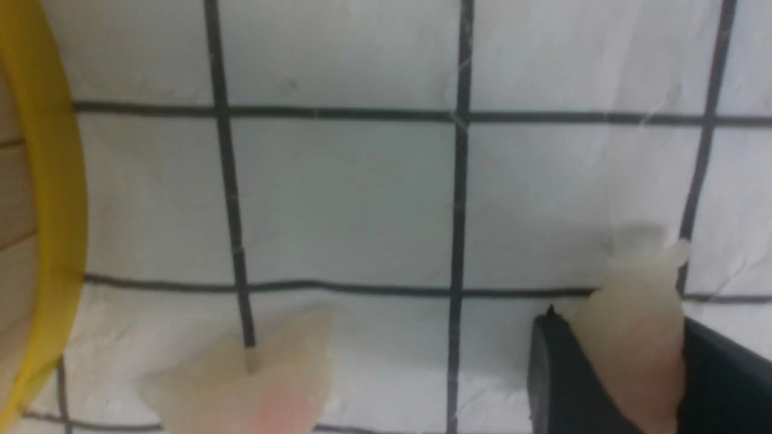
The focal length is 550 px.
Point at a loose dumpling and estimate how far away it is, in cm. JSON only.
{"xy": [265, 386], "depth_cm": 12.2}
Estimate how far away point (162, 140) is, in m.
0.115
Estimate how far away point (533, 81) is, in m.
0.109
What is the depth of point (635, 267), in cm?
12.0
